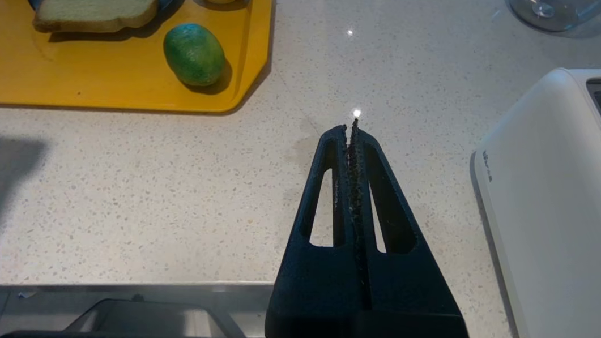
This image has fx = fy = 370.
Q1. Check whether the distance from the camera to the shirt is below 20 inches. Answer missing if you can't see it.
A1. missing

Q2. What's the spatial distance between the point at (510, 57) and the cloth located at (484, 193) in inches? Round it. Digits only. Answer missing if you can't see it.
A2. missing

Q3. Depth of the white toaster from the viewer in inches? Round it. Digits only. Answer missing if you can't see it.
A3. 10

